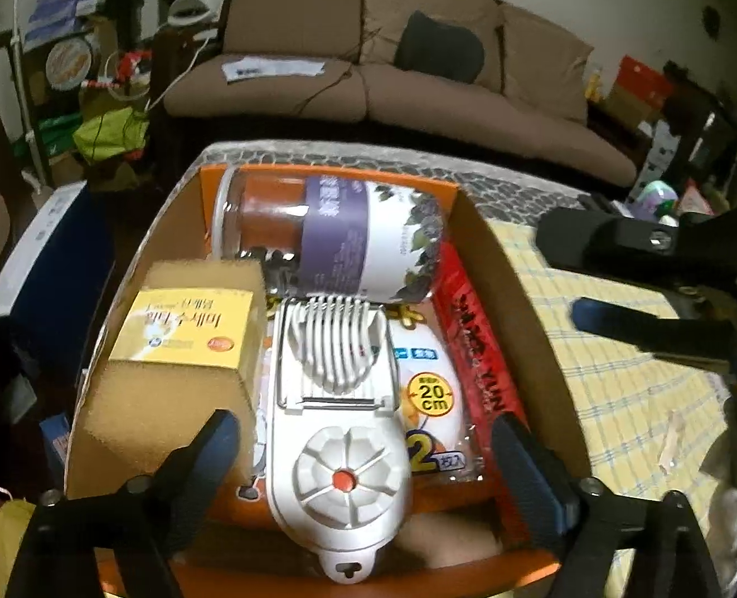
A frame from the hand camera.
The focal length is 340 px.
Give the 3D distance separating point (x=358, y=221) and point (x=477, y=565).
Just about 8.8 inches.
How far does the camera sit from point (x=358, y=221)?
It's about 8.3 inches away.
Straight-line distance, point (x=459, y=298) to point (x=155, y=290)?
Roughly 8.5 inches.
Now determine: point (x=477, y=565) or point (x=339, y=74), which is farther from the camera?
Point (x=339, y=74), it's more distant.
